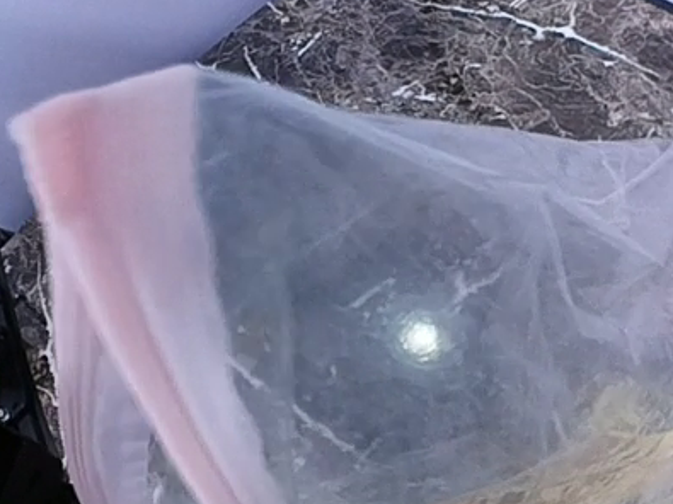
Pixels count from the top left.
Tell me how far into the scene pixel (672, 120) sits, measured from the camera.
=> Approximately 0.407 meters.
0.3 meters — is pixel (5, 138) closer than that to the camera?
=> Nope
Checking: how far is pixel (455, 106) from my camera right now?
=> Its depth is about 0.496 meters.
